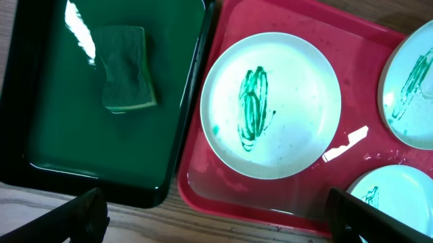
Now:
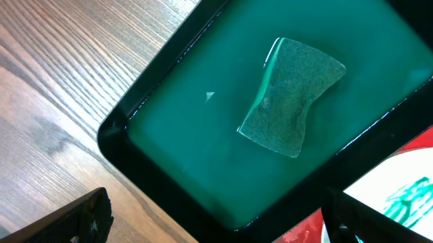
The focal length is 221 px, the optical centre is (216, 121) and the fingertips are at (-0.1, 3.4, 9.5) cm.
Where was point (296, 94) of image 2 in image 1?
[121, 60]
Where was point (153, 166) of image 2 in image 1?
[66, 176]
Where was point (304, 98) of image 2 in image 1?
[133, 61]
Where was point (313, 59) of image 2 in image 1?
[116, 32]
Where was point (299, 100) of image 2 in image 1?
[128, 63]
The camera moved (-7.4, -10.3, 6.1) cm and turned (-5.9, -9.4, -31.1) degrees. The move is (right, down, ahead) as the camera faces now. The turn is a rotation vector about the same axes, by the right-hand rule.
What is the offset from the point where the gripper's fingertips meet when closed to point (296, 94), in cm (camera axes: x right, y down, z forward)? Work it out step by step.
In image 1: (121, 60)
Lens distortion: small
Without the rotation = (121, 60) rotated by (5.9, 9.4, 31.1) degrees = (207, 7)
Shift in x = 207 - 296 = -89 px
Pixels from centre = 207 - 216 = -9 px
Depth = (focal length · move right - pixels from centre · move ahead) / shift = (221 · (-7.4) - (-9) · 6.1) / (-89) = (-1635.4 - (-54.9)) / (-89) = -1580.5 / (-89) = 17.8 cm
Right of the camera = (x - centre x) · depth / focal length = (296 - 216) · 17.8 / 221 = 6.4 cm
Down from the camera = (y - centre y) · depth / focal length = (94 - 121) · 17.8 / 221 = -2.2 cm
From the fingertips = (right, down, depth) - fingertips = (6.4, -2.2, 17.8) - (-0.1, 3.4, 9.5) = (6.5, -5.6, 8.3) cm
Is that point where the fingertips would close? no
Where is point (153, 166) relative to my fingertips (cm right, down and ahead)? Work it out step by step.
In image 1: (66, 176)
Lens distortion: small
Without the rotation = (66, 176) rotated by (5.9, 9.4, 31.1) degrees = (113, 82)
Shift in y = 82 - 166 = -84 px
Pixels from centre = 82 - 121 = -39 px
Depth = (focal length · move down - pixels from centre · move ahead) / shift = (221 · (-10.3) - (-39) · 6.1) / (-84) = (-2276.3 - (-237.9)) / (-84) = -2038.4 / (-84) = 24.3 cm
Right of the camera ≈ -7.1 cm
Down from the camera ≈ 4.9 cm
From the fingertips = (right, down, depth) - fingertips = (-7.1, 4.9, 24.3) - (-0.1, 3.4, 9.5) = (-7.0, 1.5, 14.8) cm
Is that point where the fingertips would close? no
